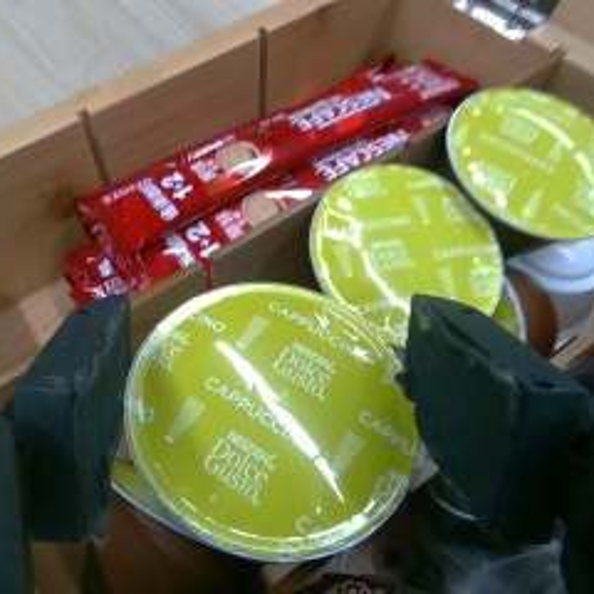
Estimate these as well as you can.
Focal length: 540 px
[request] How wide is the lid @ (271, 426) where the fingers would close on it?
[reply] 4.6cm
